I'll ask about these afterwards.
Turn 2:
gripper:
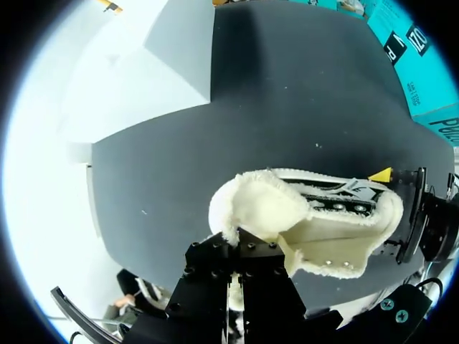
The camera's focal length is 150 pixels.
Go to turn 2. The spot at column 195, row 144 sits 8 inches from the camera.
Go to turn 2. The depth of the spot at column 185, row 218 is 9 inches.
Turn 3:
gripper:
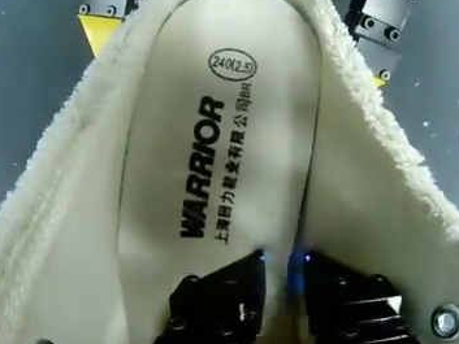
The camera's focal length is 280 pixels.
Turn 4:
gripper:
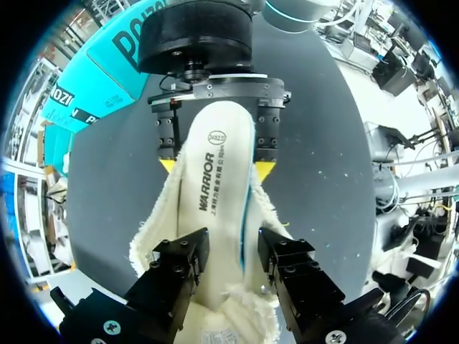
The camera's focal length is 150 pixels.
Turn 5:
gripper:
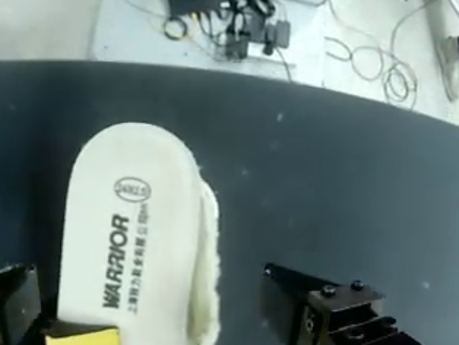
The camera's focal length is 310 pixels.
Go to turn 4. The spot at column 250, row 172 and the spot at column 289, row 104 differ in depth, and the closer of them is the spot at column 250, row 172.
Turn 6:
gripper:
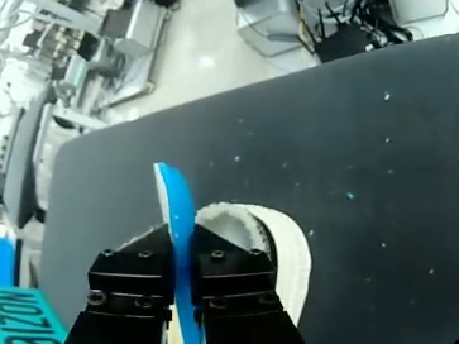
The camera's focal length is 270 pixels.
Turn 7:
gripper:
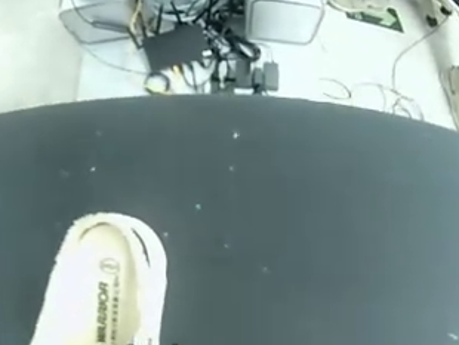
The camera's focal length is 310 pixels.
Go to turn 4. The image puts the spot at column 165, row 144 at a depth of 5 inches.
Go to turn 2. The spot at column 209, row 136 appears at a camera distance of 8 inches.
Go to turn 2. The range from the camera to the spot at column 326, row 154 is 7 inches.
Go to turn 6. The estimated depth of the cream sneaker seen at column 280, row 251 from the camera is 6 inches.
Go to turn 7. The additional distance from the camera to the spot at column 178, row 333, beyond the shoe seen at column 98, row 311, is 2 inches.
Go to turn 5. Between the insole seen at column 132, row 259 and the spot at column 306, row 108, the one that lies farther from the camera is the spot at column 306, row 108.
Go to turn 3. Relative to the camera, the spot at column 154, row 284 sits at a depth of 4 inches.
